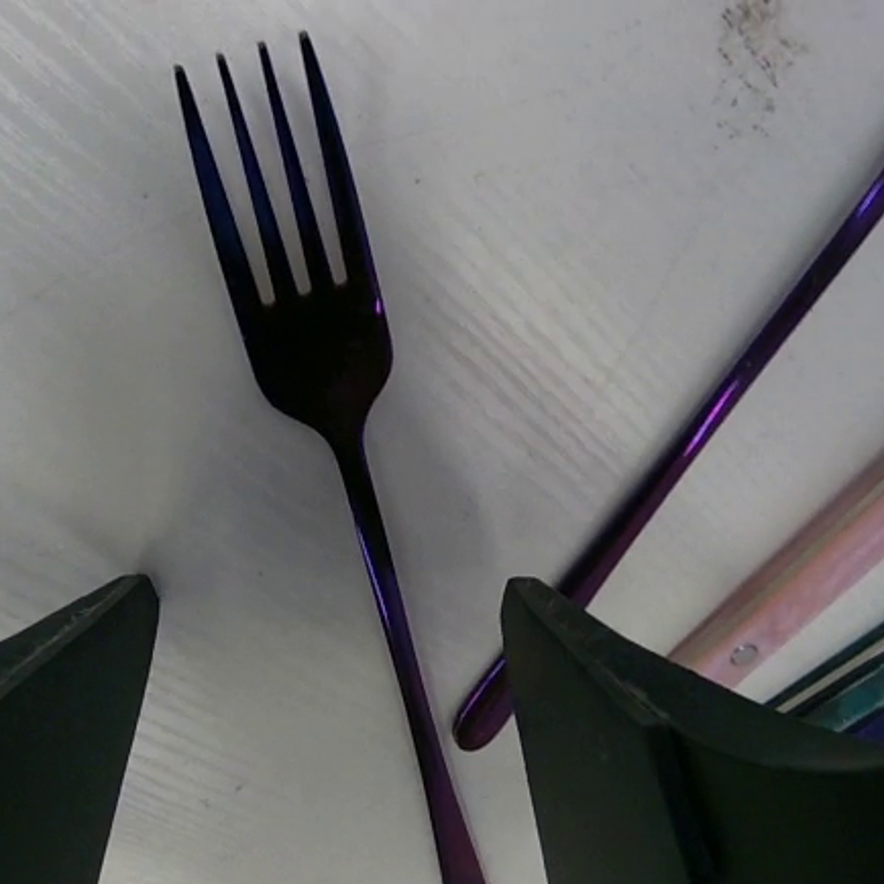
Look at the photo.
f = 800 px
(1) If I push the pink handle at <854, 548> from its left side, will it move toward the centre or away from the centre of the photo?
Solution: away from the centre
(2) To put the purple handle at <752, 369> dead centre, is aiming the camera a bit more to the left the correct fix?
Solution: no
